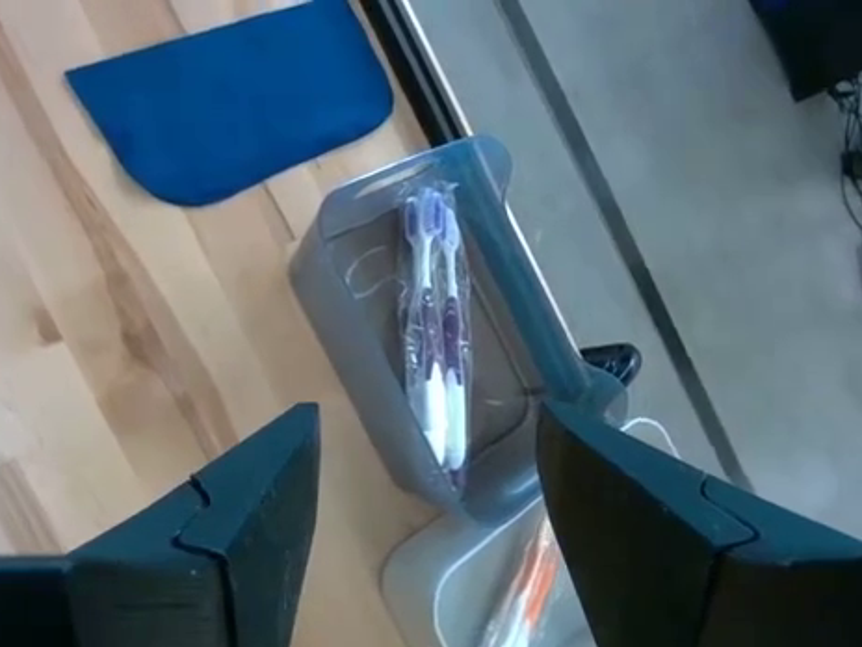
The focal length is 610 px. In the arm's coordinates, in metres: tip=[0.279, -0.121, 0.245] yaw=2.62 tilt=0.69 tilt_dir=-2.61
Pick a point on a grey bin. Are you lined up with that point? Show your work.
Grey bin: at (526, 365)
Spot straight below the gripper: (229, 458)
Offset right in the image ~ 0.203 m
Offset up in the image ~ 0.066 m
Image right, in the arm's axes = (cos(yaw), sin(yaw)) = (cos(2.62), sin(2.62)) = (-0.867, 0.498)
Image up, in the arm's axes = (-sin(yaw), cos(yaw)) = (-0.498, -0.867)
Move = offset right * image right + offset up * image up = 0.203 * (-0.867, 0.498) + 0.066 * (-0.498, -0.867) = (-0.209, 0.044) m
New position = tip + move = (0.279, -0.121) + (-0.209, 0.044) = (0.070, -0.077) m
Distance to move = sqrt((-0.209)**2 + 0.044**2) = 0.214 m
Lined up (within 0.02 m)? 0.214 >= 0.02, so no
